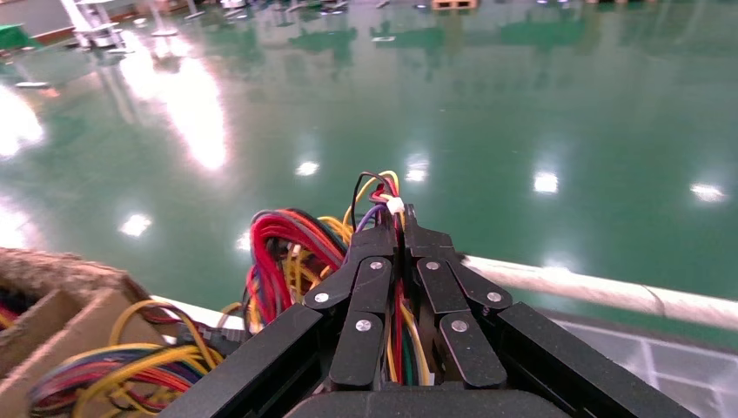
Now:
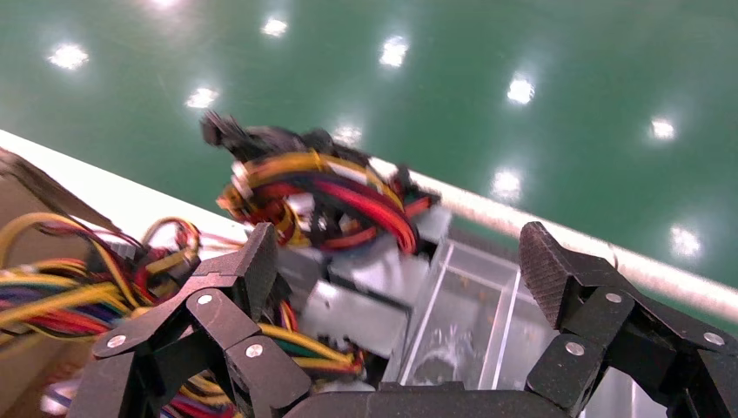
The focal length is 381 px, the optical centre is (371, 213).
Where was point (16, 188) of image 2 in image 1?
[123, 299]
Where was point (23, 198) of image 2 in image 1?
[125, 306]
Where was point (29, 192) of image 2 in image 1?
[129, 301]
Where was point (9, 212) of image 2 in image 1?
[115, 318]
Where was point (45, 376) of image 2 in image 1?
out of view
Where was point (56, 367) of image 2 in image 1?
out of view
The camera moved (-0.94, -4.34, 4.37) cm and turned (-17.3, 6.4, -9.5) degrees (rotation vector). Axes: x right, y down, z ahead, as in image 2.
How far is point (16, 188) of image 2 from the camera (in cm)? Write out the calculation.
Match in image 1: (123, 299)
Lens distortion: small
With the camera's turn undone = (123, 299) rotated by (17.3, -6.4, 9.5) degrees = (57, 136)
Shift in y = 136 - 188 = -52 px
Pixels from centre = 136 - 213 = -77 px
Depth = (focal length * move down - pixels from centre * move ahead) / shift = (381 * (-4.34) - (-77) * 4.37) / (-52) = (-1653.54 - (-336.49)) / (-52) = -1317.05 / (-52) = 25.3 cm
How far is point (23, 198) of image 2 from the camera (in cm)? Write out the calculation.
Match in image 1: (125, 306)
Lens distortion: small
With the camera's turn undone = (125, 306) rotated by (17.3, -6.4, 9.5) degrees = (60, 144)
Shift in y = 144 - 198 = -54 px
Pixels from centre = 144 - 213 = -69 px
Depth = (focal length * move down - pixels from centre * move ahead) / shift = (381 * (-4.34) - (-69) * 4.37) / (-54) = (-1653.54 - (-301.53)) / (-54) = -1352.01 / (-54) = 25.0 cm
